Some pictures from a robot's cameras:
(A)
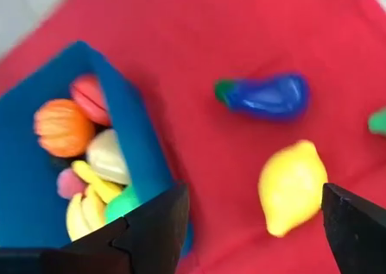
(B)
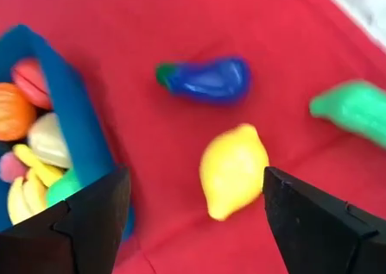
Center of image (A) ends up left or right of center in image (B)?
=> Left
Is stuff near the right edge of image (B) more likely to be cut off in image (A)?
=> Yes
